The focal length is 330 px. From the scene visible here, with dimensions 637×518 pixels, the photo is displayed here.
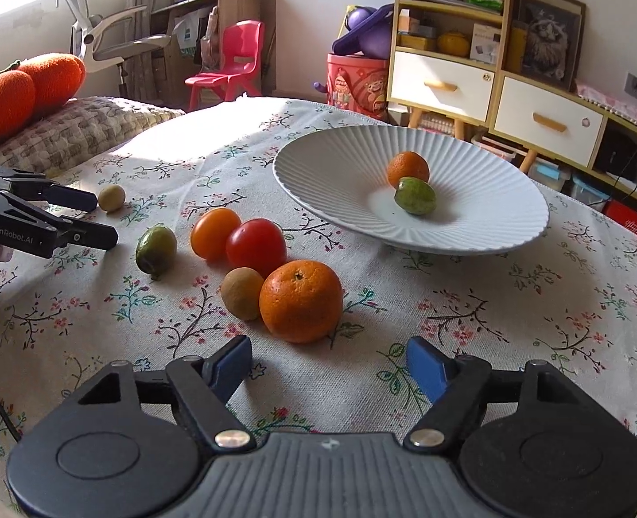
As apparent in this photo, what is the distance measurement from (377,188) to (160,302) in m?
0.196

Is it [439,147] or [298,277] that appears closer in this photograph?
[298,277]

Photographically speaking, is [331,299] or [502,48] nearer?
[331,299]

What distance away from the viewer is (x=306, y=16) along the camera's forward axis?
4.395ft

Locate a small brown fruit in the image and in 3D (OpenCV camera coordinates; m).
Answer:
(242,293), at (-0.040, 0.018, 0.170)

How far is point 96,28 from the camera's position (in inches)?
39.44

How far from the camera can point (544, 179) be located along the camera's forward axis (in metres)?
0.967

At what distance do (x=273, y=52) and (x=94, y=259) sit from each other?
1.775 metres

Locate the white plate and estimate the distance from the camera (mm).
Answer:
[500,231], 196 mm

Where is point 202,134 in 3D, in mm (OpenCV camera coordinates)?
(-153, -163, 392)

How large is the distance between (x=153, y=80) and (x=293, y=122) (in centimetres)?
194.9

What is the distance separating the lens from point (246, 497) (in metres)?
0.040

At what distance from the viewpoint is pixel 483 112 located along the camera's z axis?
3.109 feet

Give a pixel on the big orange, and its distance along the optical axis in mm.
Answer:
[301,301], 149 mm

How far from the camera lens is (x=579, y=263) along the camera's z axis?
0.226 metres

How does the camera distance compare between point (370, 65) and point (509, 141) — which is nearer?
point (509, 141)

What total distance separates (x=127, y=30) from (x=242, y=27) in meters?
0.974

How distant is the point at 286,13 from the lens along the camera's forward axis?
4.544 feet

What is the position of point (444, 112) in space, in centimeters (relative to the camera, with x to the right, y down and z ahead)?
(44.3, -52.5, 103.2)

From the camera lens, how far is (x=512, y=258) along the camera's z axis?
0.225 meters
